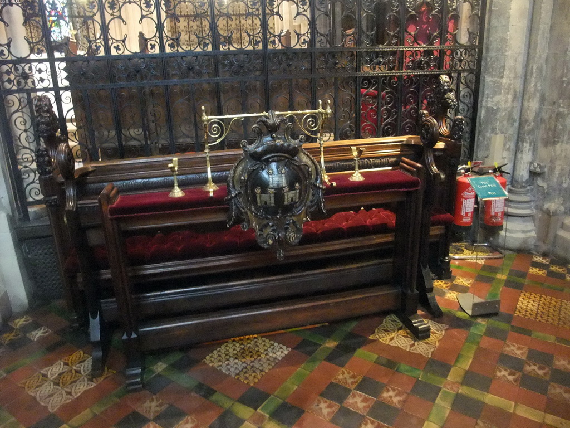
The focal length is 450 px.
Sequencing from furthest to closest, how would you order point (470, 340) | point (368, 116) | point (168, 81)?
point (368, 116) → point (168, 81) → point (470, 340)

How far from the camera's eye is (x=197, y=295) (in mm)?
3109

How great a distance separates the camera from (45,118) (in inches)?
120

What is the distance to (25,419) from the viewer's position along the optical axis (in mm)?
2609

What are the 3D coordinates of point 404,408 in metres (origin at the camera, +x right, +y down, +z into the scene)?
(0.69, 1.12, 2.56)

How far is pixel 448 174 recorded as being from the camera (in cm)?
413

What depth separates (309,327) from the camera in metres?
3.36

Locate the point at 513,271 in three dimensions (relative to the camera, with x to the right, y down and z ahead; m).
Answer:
(2.16, 0.54, 4.21)

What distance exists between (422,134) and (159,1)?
2440 mm

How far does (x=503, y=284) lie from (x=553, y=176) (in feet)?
4.20

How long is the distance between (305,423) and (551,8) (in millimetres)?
4224

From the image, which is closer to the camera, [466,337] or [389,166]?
[466,337]

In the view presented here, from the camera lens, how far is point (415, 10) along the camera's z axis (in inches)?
169

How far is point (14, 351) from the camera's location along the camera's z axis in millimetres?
3262

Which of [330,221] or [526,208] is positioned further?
[526,208]

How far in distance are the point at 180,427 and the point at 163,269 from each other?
1.00 meters

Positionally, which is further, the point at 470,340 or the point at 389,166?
the point at 389,166

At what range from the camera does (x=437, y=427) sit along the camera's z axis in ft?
7.97

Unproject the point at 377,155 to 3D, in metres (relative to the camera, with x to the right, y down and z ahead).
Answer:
(0.82, -0.52, 3.96)

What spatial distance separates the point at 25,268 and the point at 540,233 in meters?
4.91

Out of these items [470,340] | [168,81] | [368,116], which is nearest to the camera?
[470,340]

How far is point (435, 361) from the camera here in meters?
2.95

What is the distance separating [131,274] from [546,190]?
3991 millimetres
